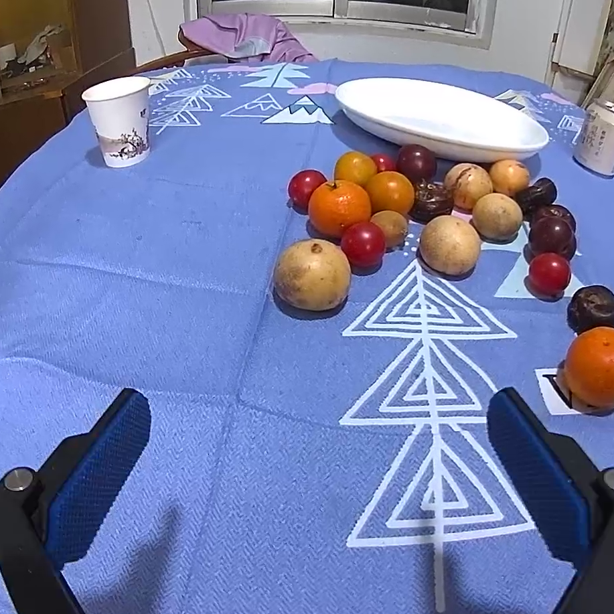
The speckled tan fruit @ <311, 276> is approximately 0.045 m in width.
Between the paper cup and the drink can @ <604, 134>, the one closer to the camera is the paper cup.
